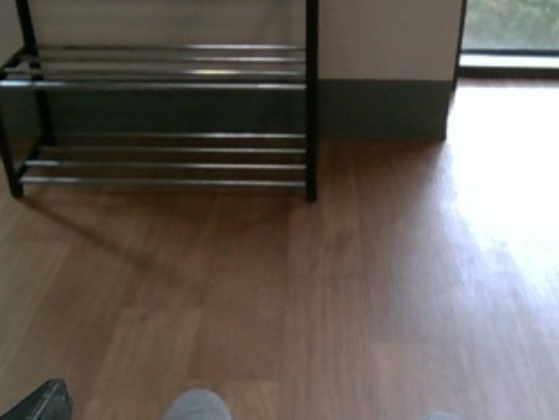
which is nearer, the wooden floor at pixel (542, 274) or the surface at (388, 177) wooden floor at pixel (542, 274)
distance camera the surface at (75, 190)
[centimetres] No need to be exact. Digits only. 121
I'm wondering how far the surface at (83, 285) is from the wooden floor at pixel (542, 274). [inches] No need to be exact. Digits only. 25
